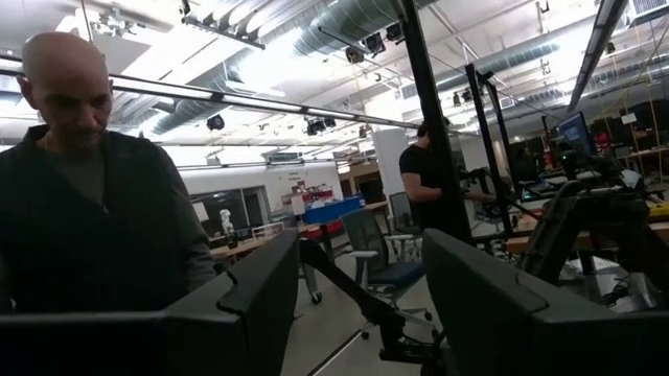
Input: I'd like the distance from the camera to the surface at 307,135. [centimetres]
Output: about 543.2 centimetres
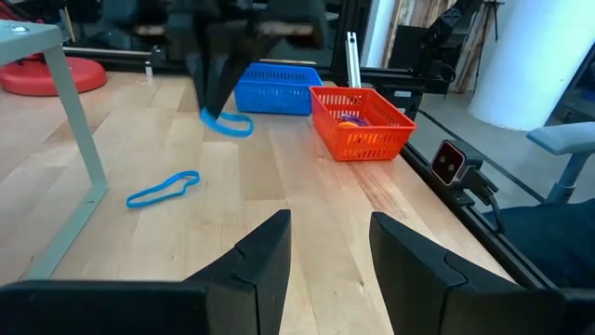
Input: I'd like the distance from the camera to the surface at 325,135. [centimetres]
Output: about 43.0 centimetres
